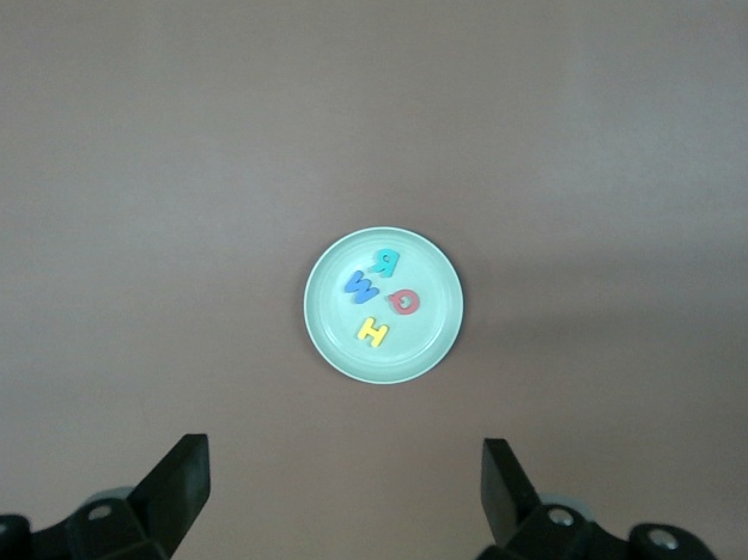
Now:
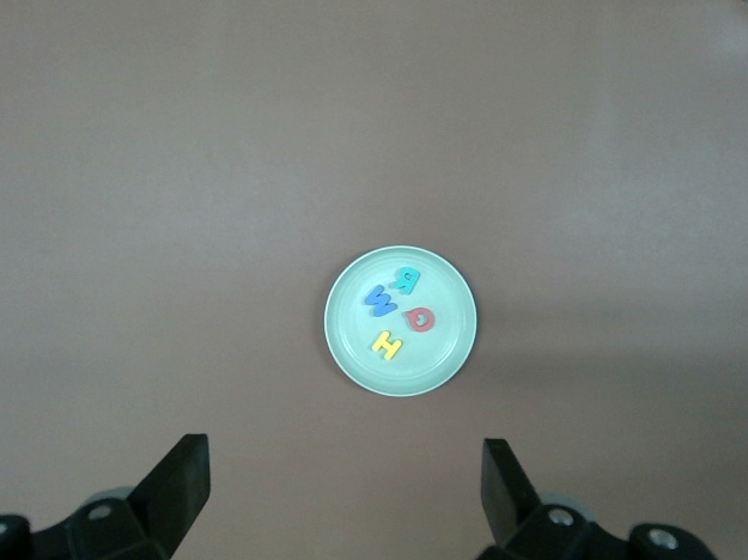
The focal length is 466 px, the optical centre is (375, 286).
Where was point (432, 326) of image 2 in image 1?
[417, 307]
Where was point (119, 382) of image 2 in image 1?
[104, 398]
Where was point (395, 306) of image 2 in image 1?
[377, 291]
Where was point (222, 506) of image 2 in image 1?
[224, 511]
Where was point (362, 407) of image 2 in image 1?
[354, 397]
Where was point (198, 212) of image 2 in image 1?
[161, 215]
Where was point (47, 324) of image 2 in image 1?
[22, 348]
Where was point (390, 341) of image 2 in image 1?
[376, 327]
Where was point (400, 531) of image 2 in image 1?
[408, 518]
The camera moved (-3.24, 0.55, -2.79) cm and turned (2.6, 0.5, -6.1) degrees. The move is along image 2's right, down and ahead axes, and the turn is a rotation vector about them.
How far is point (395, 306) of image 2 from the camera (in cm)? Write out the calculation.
In image 1: (377, 291)
Lens distortion: small
Without the rotation = (377, 291) rotated by (-2.6, -0.5, 6.1) degrees = (371, 312)
Shift in x = 371 - 395 = -24 px
Pixels from centre = 371 - 375 = -4 px
Depth = (focal length × move right - pixels from centre × move ahead) / shift = (466 × (-3.24) - (-4) × (-2.79)) / (-24) = (-1509.84 - 11.16) / (-24) = -1521 / (-24) = 63.4 cm
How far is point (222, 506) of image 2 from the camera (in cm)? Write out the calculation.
In image 1: (224, 511)
Lens distortion: small
Without the rotation = (224, 511) rotated by (-2.6, -0.5, 6.1) degrees = (191, 520)
Shift in x = 191 - 222 = -31 px
Pixels from centre = 191 - 375 = -184 px
Depth = (focal length × move right - pixels from centre × move ahead) / shift = (466 × (-3.24) - (-184) × (-2.79)) / (-31) = (-1509.84 - 513.36) / (-31) = -2023.2 / (-31) = 65.3 cm
